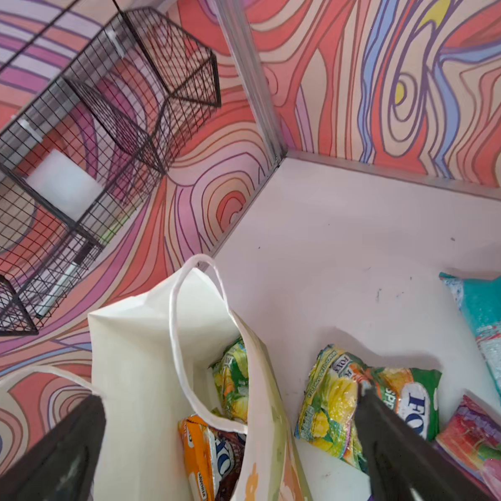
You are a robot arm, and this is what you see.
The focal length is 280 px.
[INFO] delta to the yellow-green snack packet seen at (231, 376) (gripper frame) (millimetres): 3 to the right / 234 down / 214 forward
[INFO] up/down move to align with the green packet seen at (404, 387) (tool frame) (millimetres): 192 down
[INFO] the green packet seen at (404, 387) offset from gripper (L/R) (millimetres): 205 to the right
